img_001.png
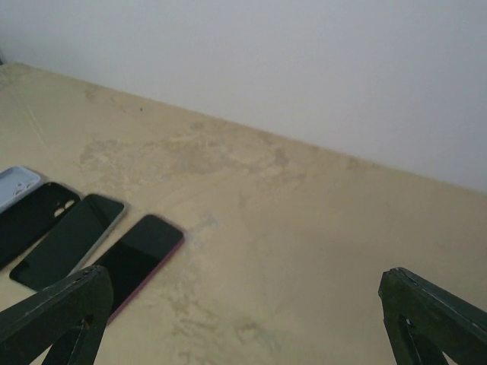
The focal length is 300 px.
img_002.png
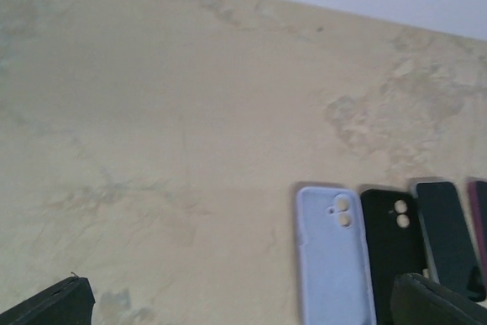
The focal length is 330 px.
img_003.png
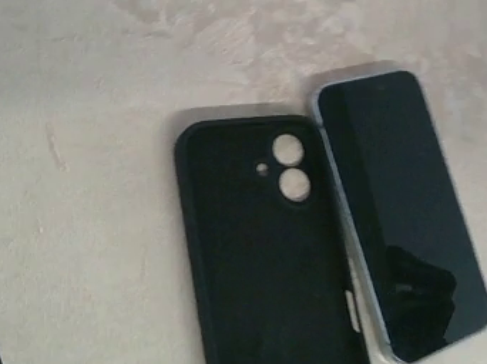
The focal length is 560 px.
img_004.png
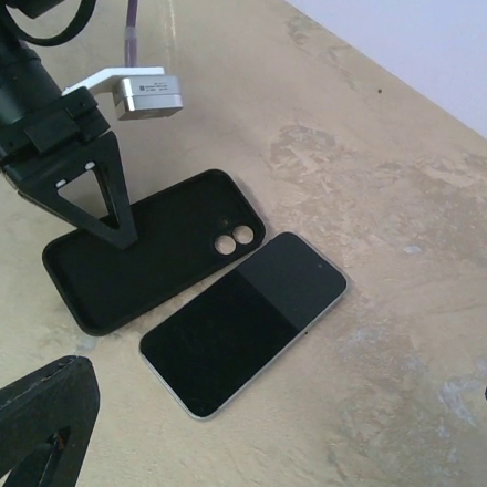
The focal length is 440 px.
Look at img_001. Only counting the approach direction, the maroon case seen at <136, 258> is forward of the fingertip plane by 21.4 centimeters.
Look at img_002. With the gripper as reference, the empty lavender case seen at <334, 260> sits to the right.
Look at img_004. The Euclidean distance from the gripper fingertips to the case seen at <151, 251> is 25.5 centimeters.
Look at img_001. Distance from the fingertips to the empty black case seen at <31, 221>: 43.1 centimeters.
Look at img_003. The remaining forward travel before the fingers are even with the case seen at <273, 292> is 13.2 centimeters.
